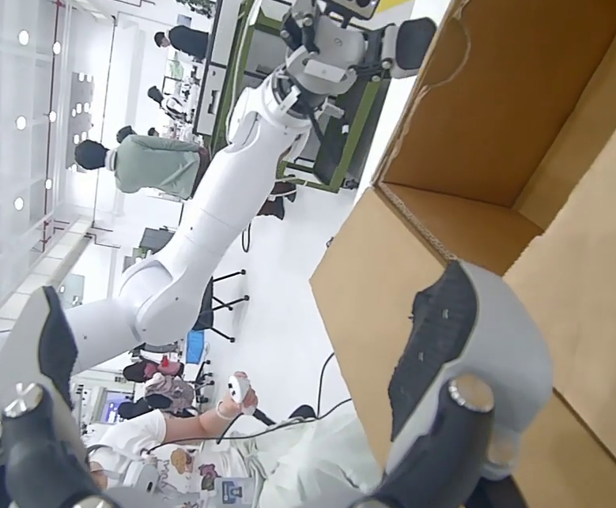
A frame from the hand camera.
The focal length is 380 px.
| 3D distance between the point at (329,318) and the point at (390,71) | 24.4 centimeters. |
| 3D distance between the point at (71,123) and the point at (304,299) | 581.9 centimeters. |
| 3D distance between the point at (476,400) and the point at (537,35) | 33.2 centimeters. |
